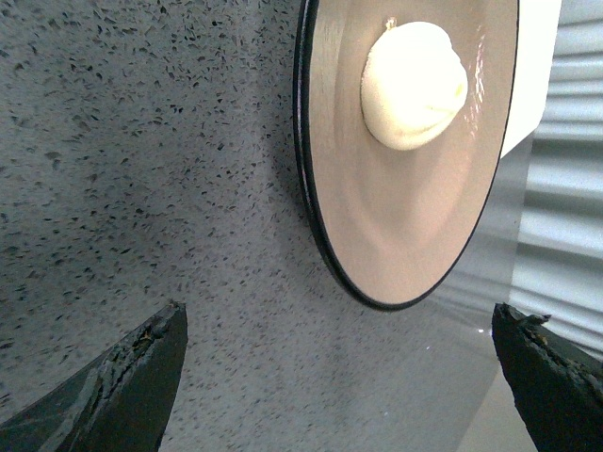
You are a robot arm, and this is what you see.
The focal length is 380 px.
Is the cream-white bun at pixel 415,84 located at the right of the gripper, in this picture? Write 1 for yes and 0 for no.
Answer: 1
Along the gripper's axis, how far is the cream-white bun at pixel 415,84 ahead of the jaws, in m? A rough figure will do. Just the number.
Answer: 0.09
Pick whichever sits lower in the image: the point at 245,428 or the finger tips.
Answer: the point at 245,428
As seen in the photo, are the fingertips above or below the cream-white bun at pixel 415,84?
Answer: below
